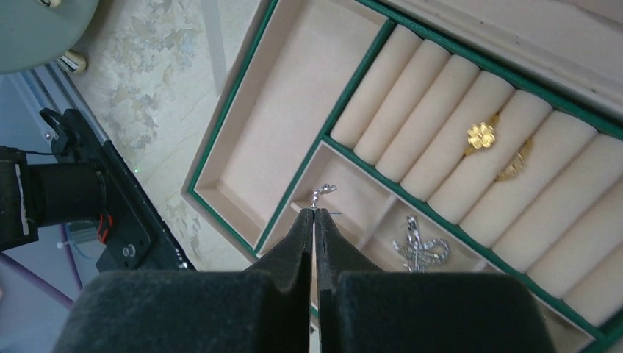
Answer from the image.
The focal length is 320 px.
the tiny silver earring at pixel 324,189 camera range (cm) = 18.6
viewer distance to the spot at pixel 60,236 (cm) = 40.1
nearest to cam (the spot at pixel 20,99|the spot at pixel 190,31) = spot at pixel 190,31
